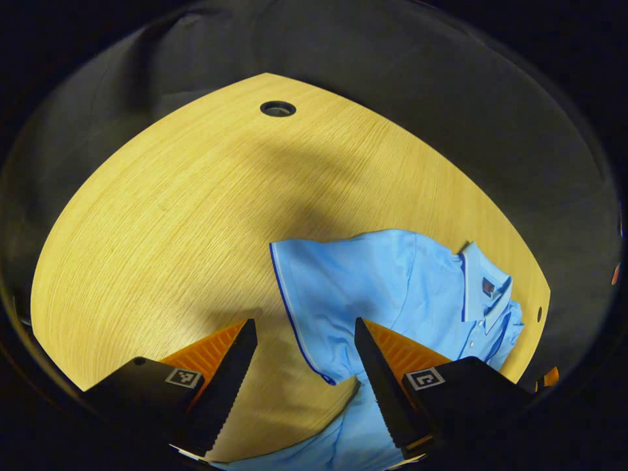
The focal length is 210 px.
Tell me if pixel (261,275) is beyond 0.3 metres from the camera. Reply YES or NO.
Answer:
NO
